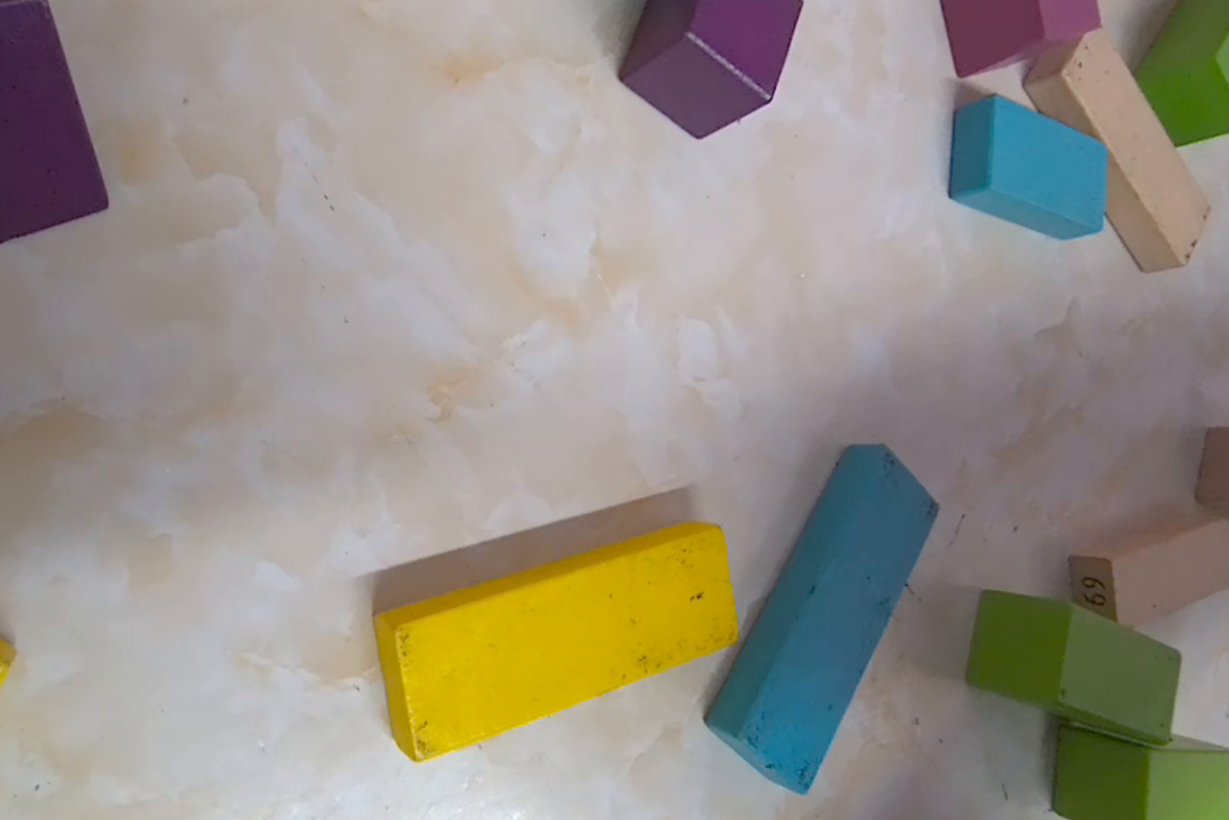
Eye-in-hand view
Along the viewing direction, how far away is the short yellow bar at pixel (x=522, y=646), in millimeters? 198 mm.
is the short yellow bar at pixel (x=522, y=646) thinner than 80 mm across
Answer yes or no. Yes.
